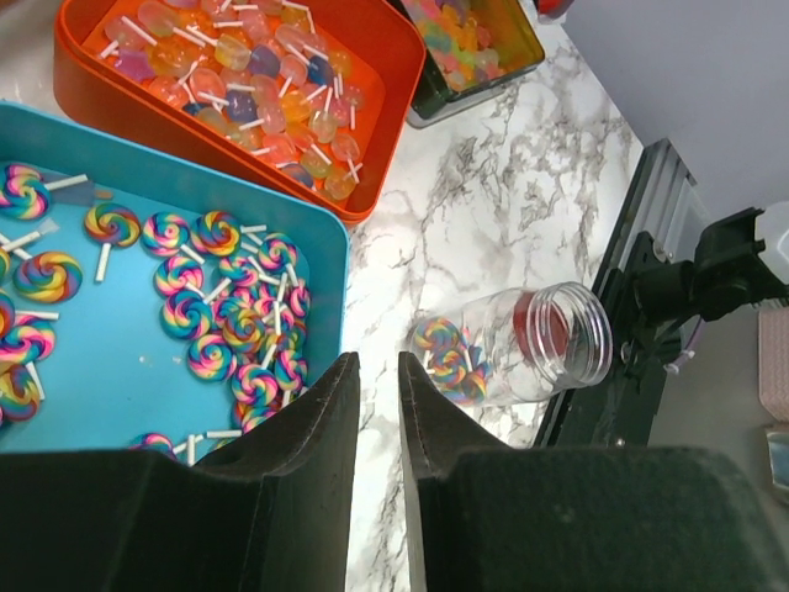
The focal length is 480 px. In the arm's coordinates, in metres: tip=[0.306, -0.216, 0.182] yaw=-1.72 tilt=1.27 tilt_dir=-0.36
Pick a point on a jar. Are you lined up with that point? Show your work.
Jar: at (513, 345)
Going straight down, the gripper lands at: (233, 411)
Gap right in the picture ≈ 0.129 m
Gap up in the picture ≈ 0.036 m
Picture right, in the arm's axes = (cos(yaw), sin(yaw)) = (cos(-1.72), sin(-1.72)) = (-0.149, -0.989)
Picture up, in the arm's axes = (-sin(yaw), cos(yaw)) = (0.989, -0.149)
Move = gap right × picture right + gap up × picture up = 0.129 × (-0.149, -0.989) + 0.036 × (0.989, -0.149) = (0.016, -0.133) m
New position = tip + move = (0.306, -0.216) + (0.016, -0.133) = (0.322, -0.349) m
Length of the move = √(0.016² + (-0.133)²) = 0.134 m
Lined up (within 0.02 m)? 0.134 ≥ 0.02, so no
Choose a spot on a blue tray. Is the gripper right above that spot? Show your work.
Blue tray: at (118, 381)
Going straight down, the gripper lands at: (233, 411)
Gap right in the picture ≈ -0.059 m
Gap up in the picture ≈ 0.011 m
Picture right, in the arm's axes = (cos(yaw), sin(yaw)) = (cos(-1.72), sin(-1.72)) = (-0.149, -0.989)
Picture up, in the arm's axes = (-sin(yaw), cos(yaw)) = (0.989, -0.149)
Move = gap right × picture right + gap up × picture up = -0.059 × (-0.149, -0.989) + 0.011 × (0.989, -0.149) = (0.020, 0.057) m
New position = tip + move = (0.306, -0.216) + (0.020, 0.057) = (0.326, -0.159) m
Length of the move = √(0.020² + 0.057²) = 0.060 m
Lined up (within 0.02 m)? 0.060 ≥ 0.02, so no
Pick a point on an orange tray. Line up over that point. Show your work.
Orange tray: at (96, 95)
Going straight down, the gripper lands at: (233, 411)
Gap right in the picture ≈ -0.095 m
Gap up in the picture ≈ 0.148 m
Picture right, in the arm's axes = (cos(yaw), sin(yaw)) = (cos(-1.72), sin(-1.72)) = (-0.149, -0.989)
Picture up, in the arm's axes = (-sin(yaw), cos(yaw)) = (0.989, -0.149)
Move = gap right × picture right + gap up × picture up = -0.095 × (-0.149, -0.989) + 0.148 × (0.989, -0.149) = (0.161, 0.072) m
New position = tip + move = (0.306, -0.216) + (0.161, 0.072) = (0.467, -0.144) m
Length of the move = √(0.161² + 0.072²) = 0.176 m
Lined up before the move (within 0.02 m)? 0.176 ≥ 0.02, so no
